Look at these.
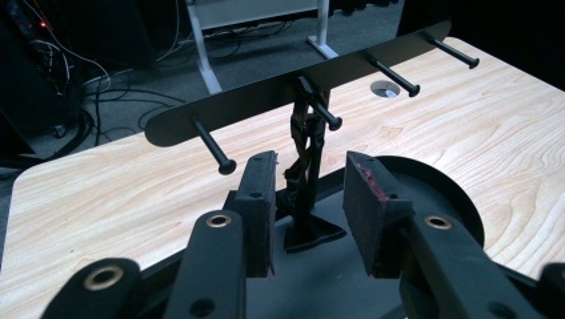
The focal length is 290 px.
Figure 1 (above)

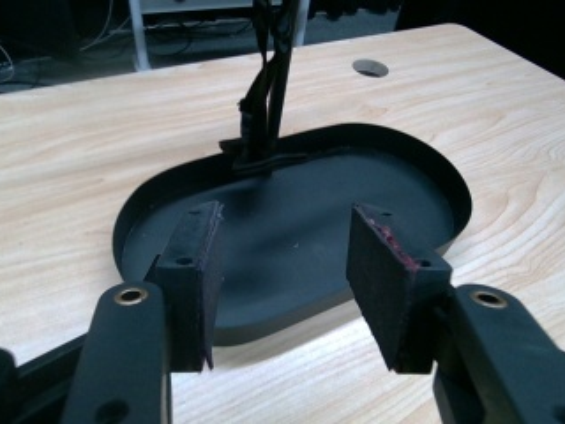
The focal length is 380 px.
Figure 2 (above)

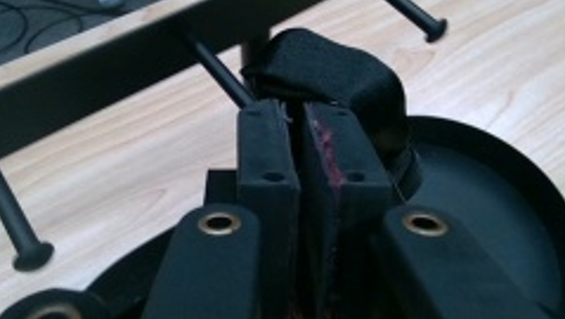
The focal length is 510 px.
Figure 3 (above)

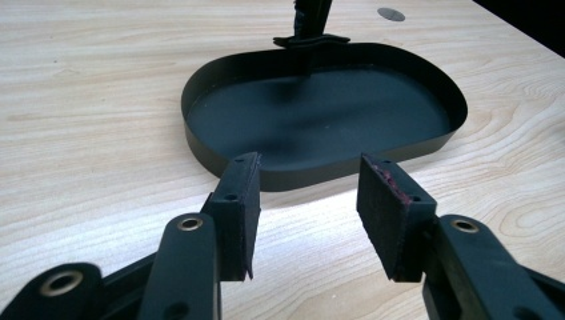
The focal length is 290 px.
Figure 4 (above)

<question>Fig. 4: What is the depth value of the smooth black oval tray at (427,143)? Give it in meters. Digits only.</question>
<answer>0.263</answer>
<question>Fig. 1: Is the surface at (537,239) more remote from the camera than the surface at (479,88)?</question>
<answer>no</answer>
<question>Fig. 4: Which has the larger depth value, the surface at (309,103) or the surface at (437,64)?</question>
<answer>surface at (437,64)</answer>
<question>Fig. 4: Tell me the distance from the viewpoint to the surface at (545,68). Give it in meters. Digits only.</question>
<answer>0.454</answer>
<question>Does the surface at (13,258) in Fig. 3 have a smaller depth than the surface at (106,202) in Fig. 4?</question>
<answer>no</answer>
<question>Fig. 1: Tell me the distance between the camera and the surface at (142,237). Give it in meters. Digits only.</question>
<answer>0.315</answer>
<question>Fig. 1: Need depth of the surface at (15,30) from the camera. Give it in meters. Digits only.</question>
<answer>1.204</answer>
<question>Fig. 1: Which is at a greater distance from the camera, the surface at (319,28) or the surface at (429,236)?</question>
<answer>surface at (319,28)</answer>
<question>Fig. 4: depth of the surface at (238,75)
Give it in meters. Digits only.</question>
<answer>0.307</answer>
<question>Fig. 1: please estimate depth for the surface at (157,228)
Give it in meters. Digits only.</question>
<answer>0.321</answer>
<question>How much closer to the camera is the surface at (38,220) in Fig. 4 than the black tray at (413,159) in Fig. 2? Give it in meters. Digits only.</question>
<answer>0.196</answer>
